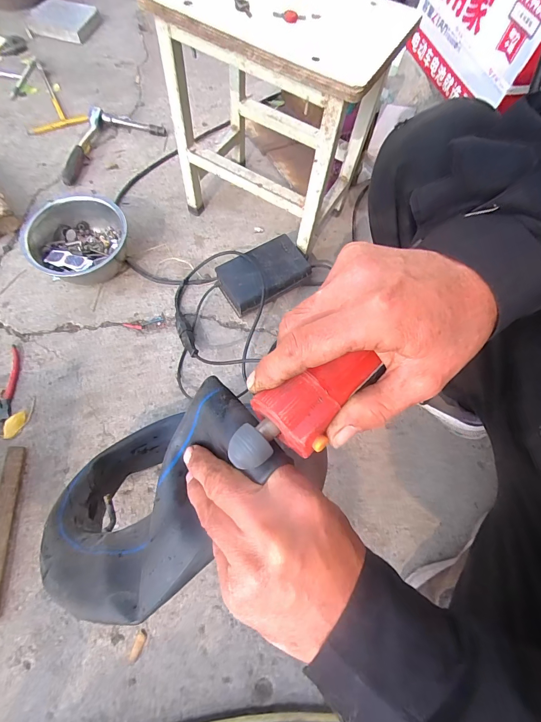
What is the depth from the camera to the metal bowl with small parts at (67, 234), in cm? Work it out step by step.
Edges: (19, 240), (127, 240)
Actual size parallel to the image plane ≈ 20.1 cm
Size in the image = 127 - 19 = 108 px
Focal length ≈ 340 px
Depth = focal length * actual size / size in the image = 340 * 20.1 / 108 = 63.3 cm
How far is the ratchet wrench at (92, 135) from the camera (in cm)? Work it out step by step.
Edges: (62, 181), (164, 127)
Actual size parallel to the image plane ≈ 26.6 cm
Size in the image = sqrt((164 - 62)^2 + (181 - 127)^2) = 115 px
Depth = focal length * actual size / size in the image = 340 * 26.6 / 115 = 78.6 cm
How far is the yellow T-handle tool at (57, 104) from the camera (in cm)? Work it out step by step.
Edges: (37, 60), (37, 135)
Actual size parallel to the image plane ≈ 18.5 cm
Size in the image = 135 - 60 = 75 px
Depth = focal length * actual size / size in the image = 340 * 18.5 / 75 = 83.9 cm
